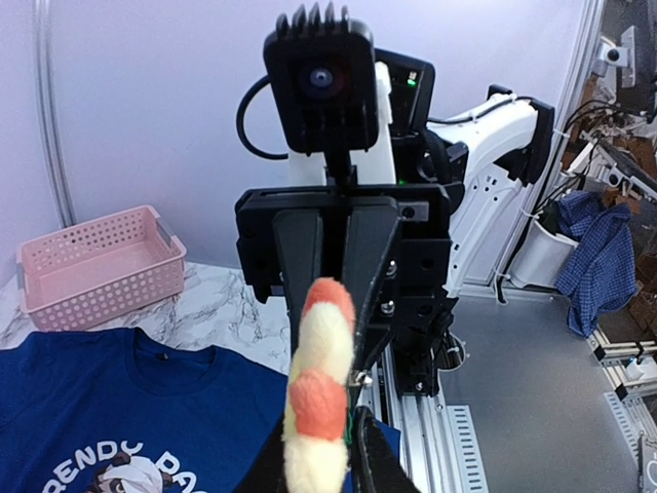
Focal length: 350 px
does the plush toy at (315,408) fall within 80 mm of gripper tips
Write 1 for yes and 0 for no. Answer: 1
